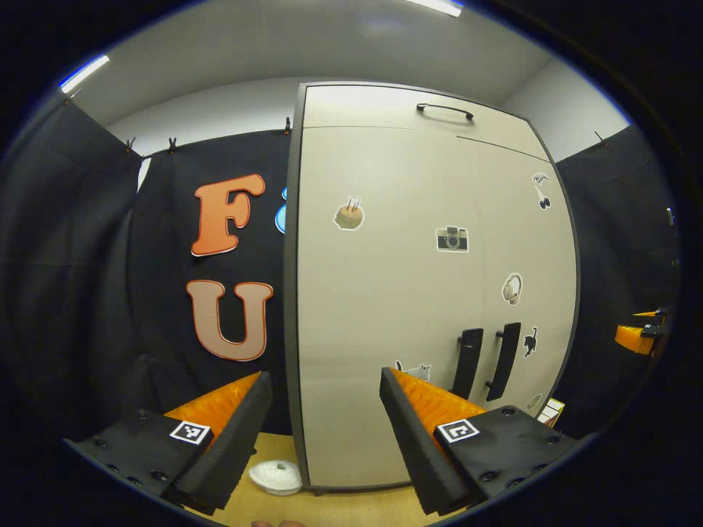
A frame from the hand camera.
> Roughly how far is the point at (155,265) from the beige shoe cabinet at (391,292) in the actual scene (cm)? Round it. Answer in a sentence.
My estimate is 83 cm.
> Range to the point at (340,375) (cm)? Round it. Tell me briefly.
Approximately 27 cm.
